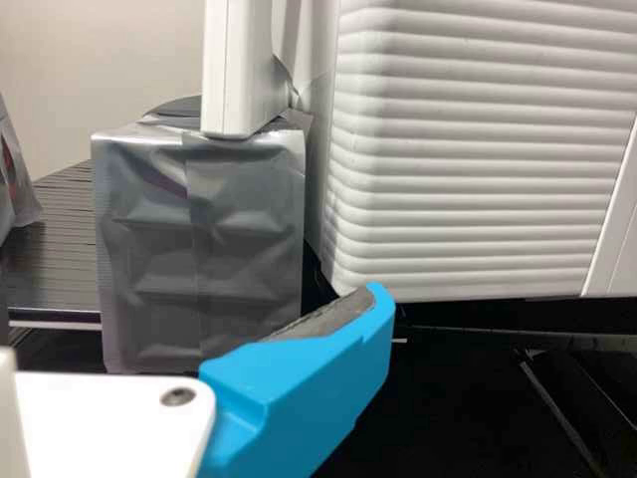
Q1. What's the camera depth reading for the spot at (508,449)? A rough figure will do. Tell me briefly.
A1. About 469 millimeters.

Q2. What's the camera depth reading for the spot at (570,177)? A rough figure will do. Tell me briefly.
A2. About 199 millimeters.

Q3. What's the camera depth reading for the spot at (30,34)? A rough figure will do. Tell me briefly.
A3. About 823 millimeters.

Q4. What's the camera depth reading for the spot at (138,74)? A rough figure will do. Tell me briefly.
A4. About 835 millimeters.

Q5. What's the camera depth reading for the spot at (486,400)? A rough figure will do. Tell me briefly.
A5. About 527 millimeters.

Q6. What's the camera depth reading for the spot at (539,43)? A rough figure will do. Tell me briefly.
A6. About 176 millimeters.

Q7. Let me know whether the spot at (421,434) is farther from the camera than 230 millimeters.
A7. Yep.

Q8. For the log: distance between the spot at (570,177) and the spot at (539,43)? A rough figure will do. Answer in a sentence.
A8. I get 61 millimeters.

